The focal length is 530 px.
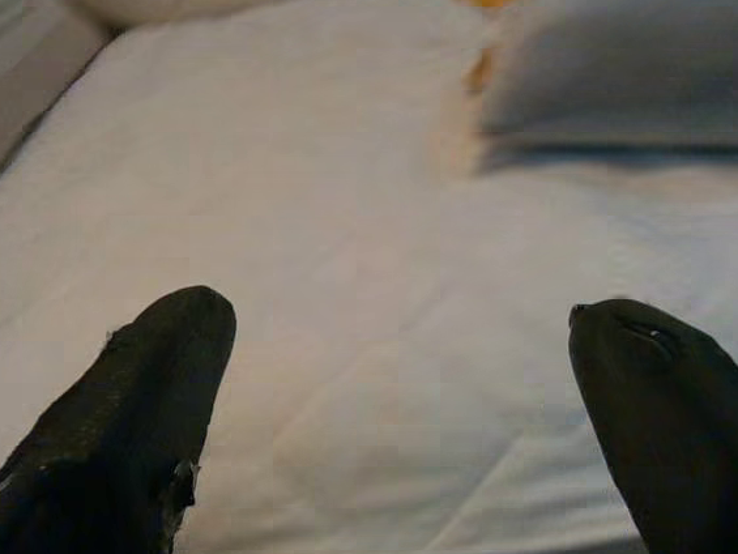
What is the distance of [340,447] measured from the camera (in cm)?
29.7

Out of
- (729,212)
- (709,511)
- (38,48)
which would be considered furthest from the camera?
(38,48)

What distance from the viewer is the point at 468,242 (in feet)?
1.329

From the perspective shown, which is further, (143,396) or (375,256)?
(375,256)

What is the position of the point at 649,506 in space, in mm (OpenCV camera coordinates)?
(40, 33, 77)

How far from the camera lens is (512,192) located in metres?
0.447

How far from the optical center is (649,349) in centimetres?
7.6

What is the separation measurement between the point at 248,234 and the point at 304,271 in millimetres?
85

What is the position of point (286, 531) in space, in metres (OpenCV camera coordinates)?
(-0.044, 0.137, 0.288)

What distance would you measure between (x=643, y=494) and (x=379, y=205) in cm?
39.9

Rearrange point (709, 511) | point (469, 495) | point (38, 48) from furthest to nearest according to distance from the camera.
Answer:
point (38, 48), point (469, 495), point (709, 511)

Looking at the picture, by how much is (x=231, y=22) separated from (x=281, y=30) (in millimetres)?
146

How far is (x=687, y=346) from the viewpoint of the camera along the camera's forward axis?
0.241ft

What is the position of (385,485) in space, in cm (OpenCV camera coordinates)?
(0.9, 11.3, 29.1)

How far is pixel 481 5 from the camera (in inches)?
34.67

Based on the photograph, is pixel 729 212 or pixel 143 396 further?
pixel 729 212

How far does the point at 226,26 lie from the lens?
0.999m

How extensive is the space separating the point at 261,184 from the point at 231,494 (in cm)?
31.7

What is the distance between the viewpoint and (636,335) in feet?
0.261

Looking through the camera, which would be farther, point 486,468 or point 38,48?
point 38,48

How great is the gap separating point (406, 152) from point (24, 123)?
58.5cm

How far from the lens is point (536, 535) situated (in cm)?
28.7

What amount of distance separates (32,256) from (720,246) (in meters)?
0.551
